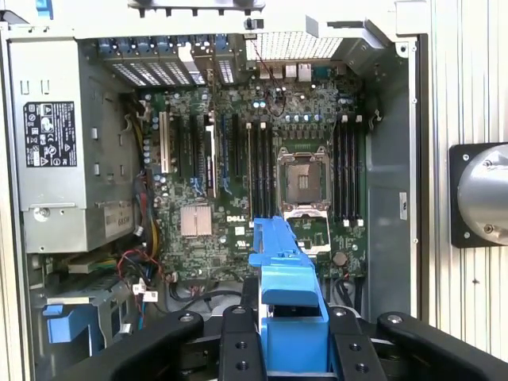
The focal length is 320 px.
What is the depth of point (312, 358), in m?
0.102
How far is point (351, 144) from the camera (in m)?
0.458
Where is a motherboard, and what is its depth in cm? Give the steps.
Position in the image: (258, 148)
Edges: (153, 183), (364, 170)
Apparent span = √((364 − 153)² + (183 − 170)²) = 211 px
Actual span ≈ 30.7 cm
Distance from the camera = focal length × actual span ÷ apparent span = 320 × 30.7 ÷ 211 = 46.6 cm
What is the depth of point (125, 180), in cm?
41.1
